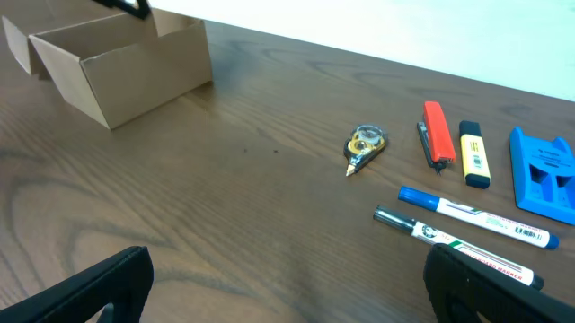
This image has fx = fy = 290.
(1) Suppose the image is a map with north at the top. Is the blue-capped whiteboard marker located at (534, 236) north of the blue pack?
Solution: no
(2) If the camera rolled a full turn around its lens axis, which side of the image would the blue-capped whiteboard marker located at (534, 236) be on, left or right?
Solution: right
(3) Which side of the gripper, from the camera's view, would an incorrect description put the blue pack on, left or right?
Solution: left
